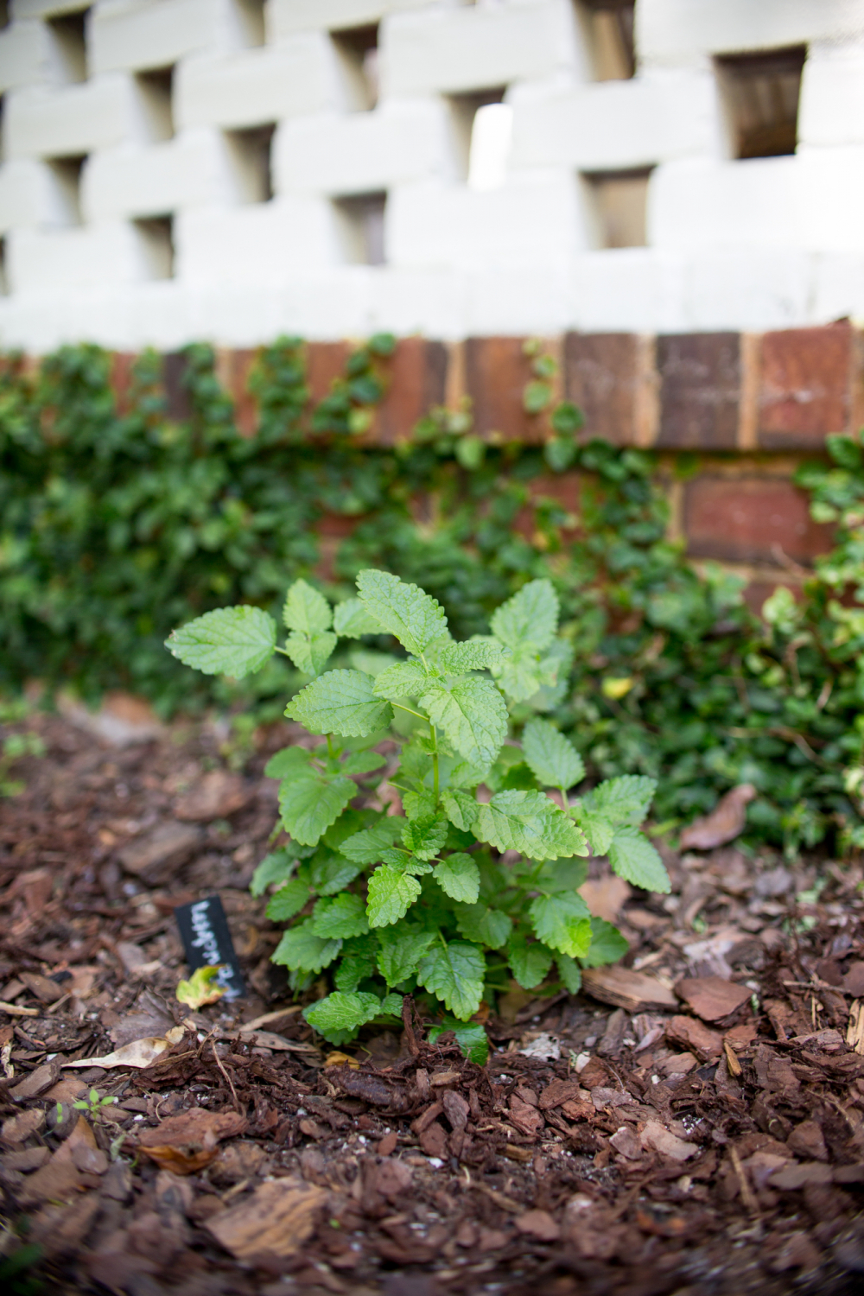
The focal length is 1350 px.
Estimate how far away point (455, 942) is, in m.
1.227
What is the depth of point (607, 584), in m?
1.703
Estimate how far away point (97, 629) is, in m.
2.143
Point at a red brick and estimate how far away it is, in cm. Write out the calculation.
Pixel: (750, 520)
Endpoints: (684, 510), (830, 534)
Size in pixels = √((830 − 684)² + (534 − 510)²) = 148 px
Actual size ≈ 17.9 cm
Distance from the camera = focal length × actual size ÷ size in pixels = 1350 × 17.9 ÷ 148 = 163.3 cm
